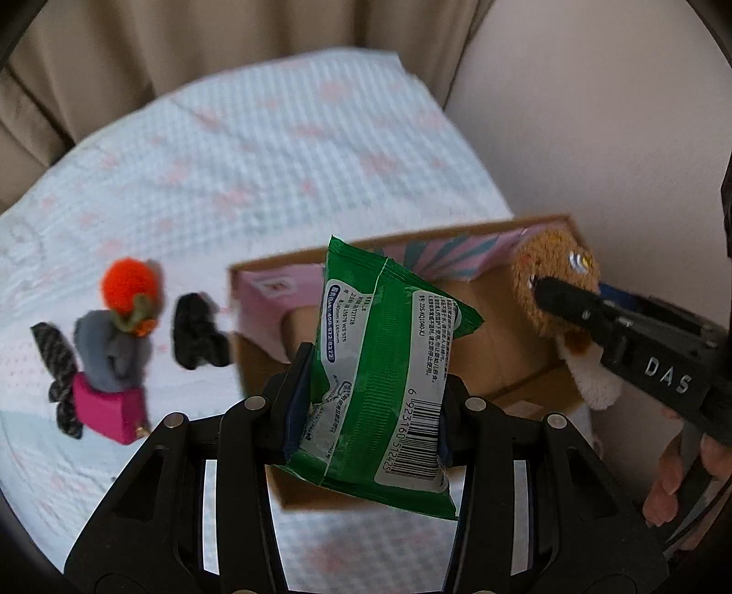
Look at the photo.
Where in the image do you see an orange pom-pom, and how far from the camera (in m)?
<130, 285>, 0.236 m

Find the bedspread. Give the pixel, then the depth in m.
<256, 151>, 0.341 m

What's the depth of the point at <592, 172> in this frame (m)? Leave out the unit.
0.318

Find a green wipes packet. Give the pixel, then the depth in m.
<389, 365>, 0.092 m

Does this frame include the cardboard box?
Yes

